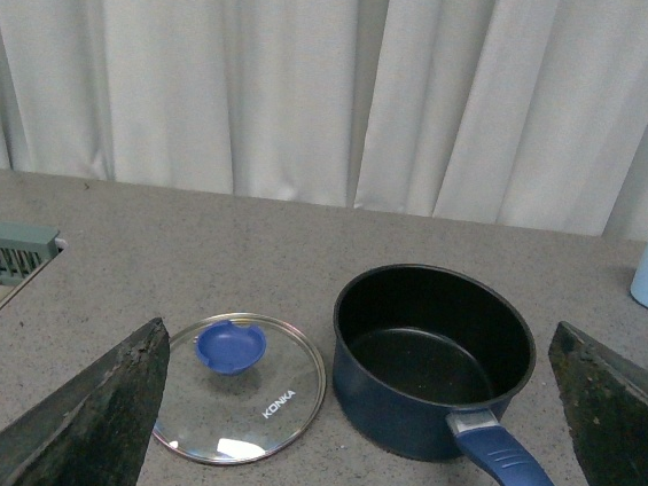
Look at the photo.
What is the depth value of the point at (x=180, y=146)?
Options: 41 centimetres | 71 centimetres | 121 centimetres | 208 centimetres
71 centimetres
How much distance separates the camera from the point at (x=563, y=37)?
Options: 34 centimetres | 12 centimetres | 20 centimetres | 59 centimetres
59 centimetres
Tell me how far into the scene the point at (x=379, y=119) sits, measured from the camera.
Options: 63 centimetres | 115 centimetres | 380 centimetres | 209 centimetres
63 centimetres
